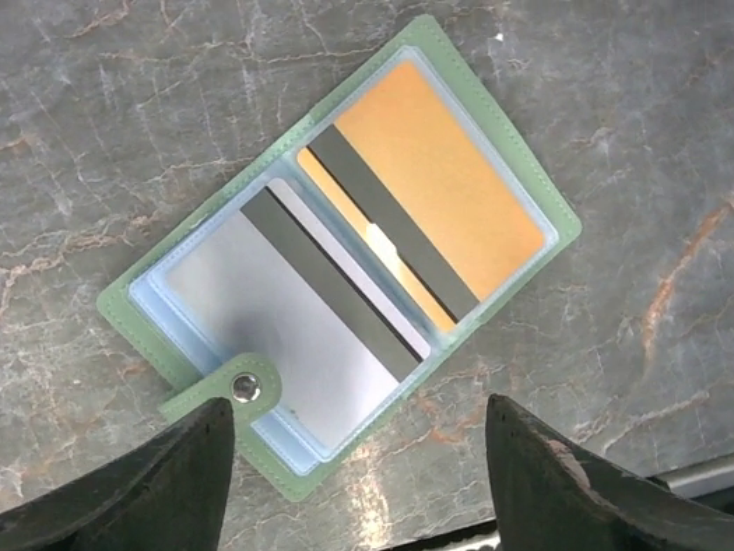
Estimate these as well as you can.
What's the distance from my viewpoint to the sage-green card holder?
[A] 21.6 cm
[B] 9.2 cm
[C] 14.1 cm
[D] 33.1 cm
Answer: A
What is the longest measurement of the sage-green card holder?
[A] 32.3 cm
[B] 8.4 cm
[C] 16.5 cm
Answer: C
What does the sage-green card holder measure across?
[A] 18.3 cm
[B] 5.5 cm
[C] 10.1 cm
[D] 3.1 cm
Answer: C
